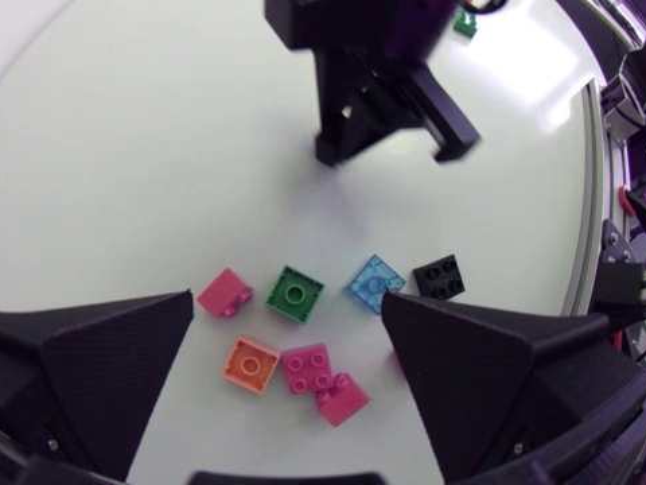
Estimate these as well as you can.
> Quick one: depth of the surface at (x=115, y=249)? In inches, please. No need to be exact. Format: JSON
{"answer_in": 9}
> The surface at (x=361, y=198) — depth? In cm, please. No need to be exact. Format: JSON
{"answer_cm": 25}
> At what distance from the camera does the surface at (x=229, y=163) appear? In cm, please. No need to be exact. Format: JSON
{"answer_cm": 24}
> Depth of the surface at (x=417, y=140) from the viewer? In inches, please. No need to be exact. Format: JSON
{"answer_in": 10}
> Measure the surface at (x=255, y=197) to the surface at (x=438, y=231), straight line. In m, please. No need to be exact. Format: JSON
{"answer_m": 0.16}
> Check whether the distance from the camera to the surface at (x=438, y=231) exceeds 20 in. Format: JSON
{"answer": false}
